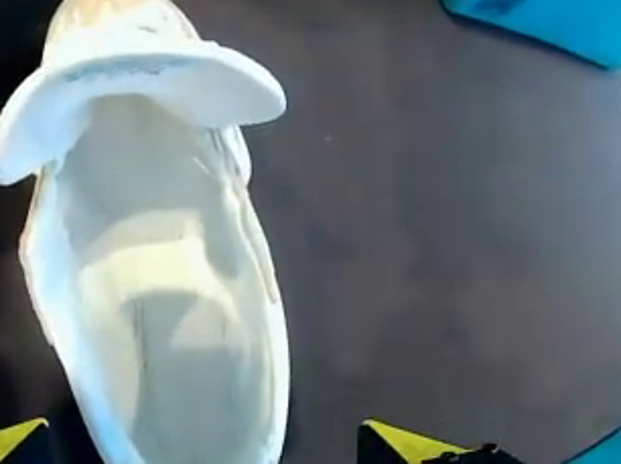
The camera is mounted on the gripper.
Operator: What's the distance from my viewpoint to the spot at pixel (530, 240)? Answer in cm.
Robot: 31.9 cm
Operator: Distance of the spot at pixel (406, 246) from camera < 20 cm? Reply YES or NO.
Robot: NO
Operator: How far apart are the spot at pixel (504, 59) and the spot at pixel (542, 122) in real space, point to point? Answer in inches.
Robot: 2.6 in
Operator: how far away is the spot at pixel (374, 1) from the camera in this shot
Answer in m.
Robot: 0.314 m
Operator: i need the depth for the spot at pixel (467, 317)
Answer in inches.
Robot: 11.3 in
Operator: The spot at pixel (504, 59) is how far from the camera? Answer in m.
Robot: 0.349 m
